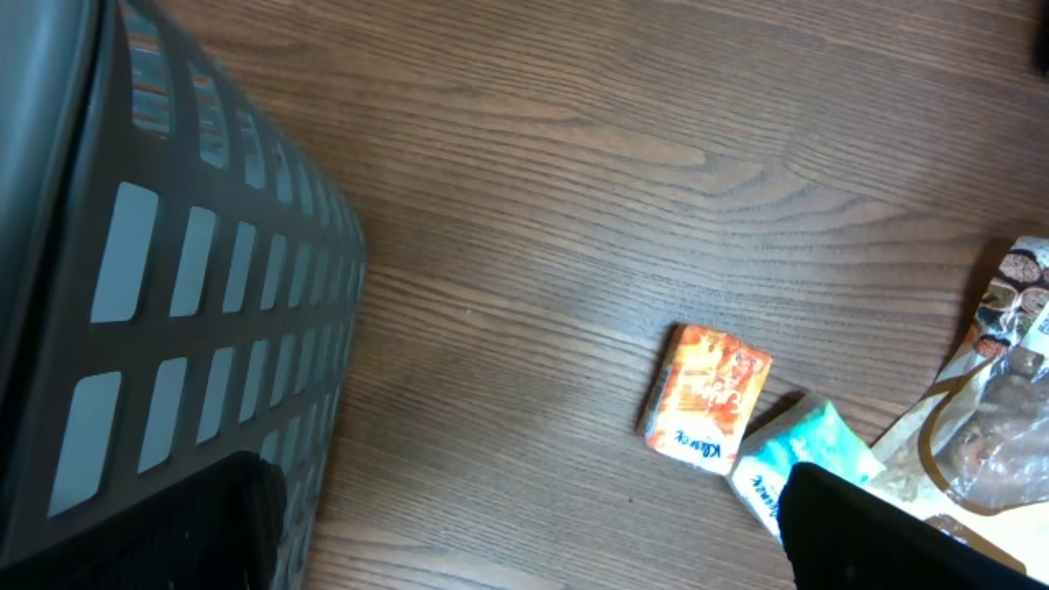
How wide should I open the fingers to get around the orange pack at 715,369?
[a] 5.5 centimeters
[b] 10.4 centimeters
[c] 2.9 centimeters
a
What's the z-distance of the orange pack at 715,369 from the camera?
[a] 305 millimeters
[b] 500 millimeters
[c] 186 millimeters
a
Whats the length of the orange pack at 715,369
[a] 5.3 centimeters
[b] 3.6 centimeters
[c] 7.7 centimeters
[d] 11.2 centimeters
c
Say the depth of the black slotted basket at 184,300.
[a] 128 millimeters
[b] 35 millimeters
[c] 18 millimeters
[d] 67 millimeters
a
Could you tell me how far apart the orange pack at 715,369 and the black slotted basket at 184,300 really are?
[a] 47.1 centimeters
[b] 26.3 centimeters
b
